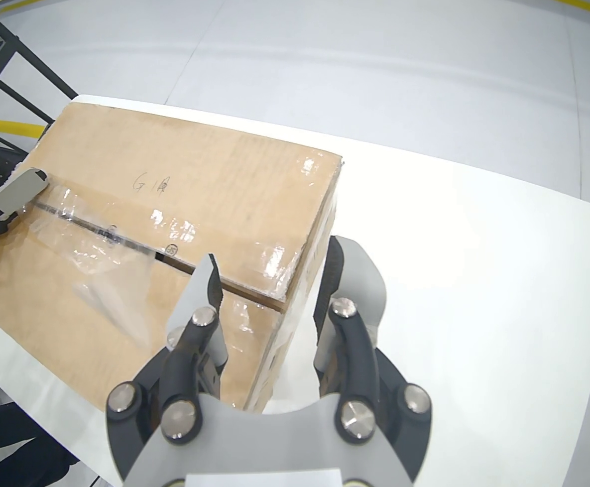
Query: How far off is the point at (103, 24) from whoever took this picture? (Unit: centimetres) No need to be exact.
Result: About 159 centimetres.
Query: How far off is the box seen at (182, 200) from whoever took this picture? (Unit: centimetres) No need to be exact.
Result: About 17 centimetres.
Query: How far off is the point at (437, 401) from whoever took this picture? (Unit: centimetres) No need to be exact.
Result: About 28 centimetres.
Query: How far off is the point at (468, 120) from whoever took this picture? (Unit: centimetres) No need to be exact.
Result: About 105 centimetres.
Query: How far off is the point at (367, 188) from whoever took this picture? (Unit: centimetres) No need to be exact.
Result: About 36 centimetres.
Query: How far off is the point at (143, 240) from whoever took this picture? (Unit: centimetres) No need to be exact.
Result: About 17 centimetres.
